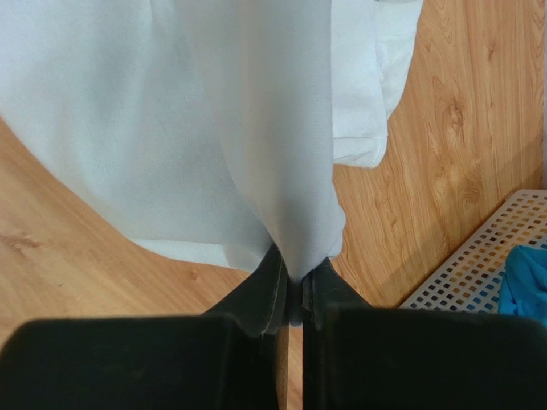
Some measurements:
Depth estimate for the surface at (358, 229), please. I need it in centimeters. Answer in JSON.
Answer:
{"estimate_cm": 35.3}
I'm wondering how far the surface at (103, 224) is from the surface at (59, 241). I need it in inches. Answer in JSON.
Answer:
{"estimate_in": 1.0}
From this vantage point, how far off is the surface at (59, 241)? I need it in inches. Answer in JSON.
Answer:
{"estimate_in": 8.9}
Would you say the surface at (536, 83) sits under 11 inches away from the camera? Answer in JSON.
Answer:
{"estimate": false}
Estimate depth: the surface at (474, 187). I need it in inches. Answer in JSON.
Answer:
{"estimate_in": 16.8}
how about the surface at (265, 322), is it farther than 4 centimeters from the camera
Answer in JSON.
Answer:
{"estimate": true}
